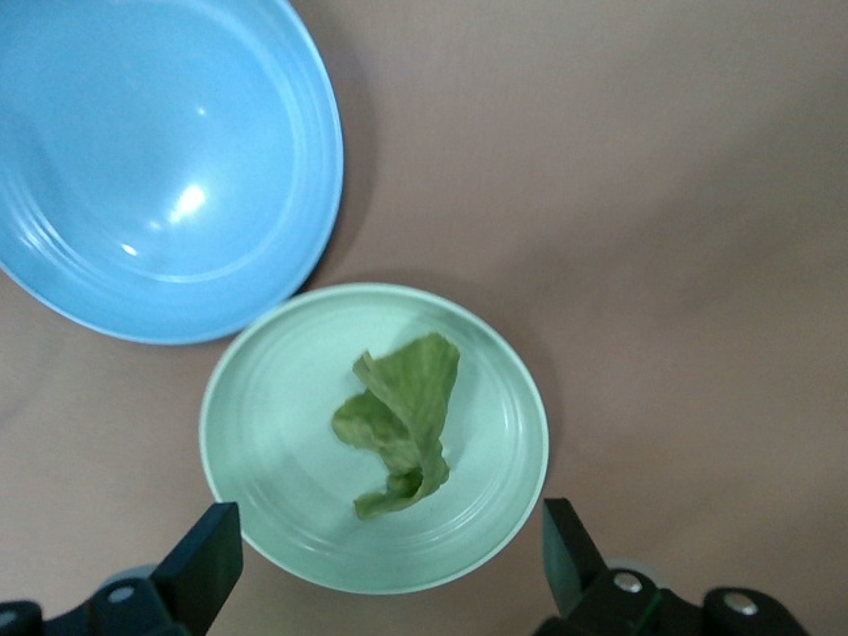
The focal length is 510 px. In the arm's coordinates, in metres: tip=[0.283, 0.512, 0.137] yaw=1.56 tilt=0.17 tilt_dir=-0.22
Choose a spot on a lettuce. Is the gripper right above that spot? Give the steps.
Lettuce: pixel (398, 425)
Spot straight below the gripper: (410, 389)
Error right in the image ≈ -0.007 m
Error up in the image ≈ -0.023 m
Image right, in the arm's axes = (cos(yaw), sin(yaw)) = (cos(1.56), sin(1.56)) = (0.011, 1.000)
Image up, in the arm's axes = (-sin(yaw), cos(yaw)) = (-1.000, 0.011)
Move = error right · image right + error up · image up = -0.007 · (0.011, 1.000) + (-0.023) · (-1.000, 0.011) = (0.023, -0.007) m
Goal = tip + move = (0.283, 0.512) + (0.023, -0.007) = (0.306, 0.505) m
Distance to move = √(0.023² + (-0.007)²) = 0.024 m
Lined up (within 0.02 m)? 0.024 ≥ 0.02, so no
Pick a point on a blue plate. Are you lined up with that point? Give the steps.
Blue plate: pixel (159, 159)
Spot straight below the gripper: (410, 389)
Error right in the image ≈ -0.126 m
Error up in the image ≈ 0.111 m
Image right, in the arm's axes = (cos(yaw), sin(yaw)) = (cos(1.56), sin(1.56)) = (0.011, 1.000)
Image up, in the arm's axes = (-sin(yaw), cos(yaw)) = (-1.000, 0.011)
Move = error right · image right + error up · image up = -0.126 · (0.011, 1.000) + 0.111 · (-1.000, 0.011) = (-0.112, -0.125) m
Goal = tip + move = (0.283, 0.512) + (-0.112, -0.125) = (0.171, 0.387) m
Distance to move = √((-0.112)² + (-0.125)²) = 0.168 m
Lined up (within 0.02 m)? 0.168 ≥ 0.02, so no
